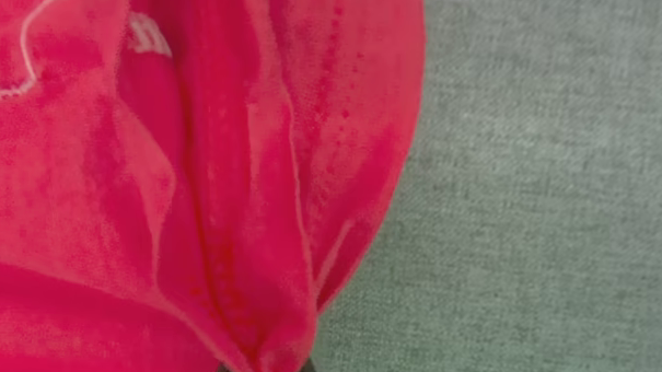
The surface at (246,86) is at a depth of 4.2 inches.
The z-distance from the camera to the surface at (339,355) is 4.6 inches.
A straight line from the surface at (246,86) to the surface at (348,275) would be 1.7 inches long.
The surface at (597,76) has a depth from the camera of 4.6 inches.
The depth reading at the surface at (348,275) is 4.5 inches.
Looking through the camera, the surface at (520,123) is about 4.6 inches away.
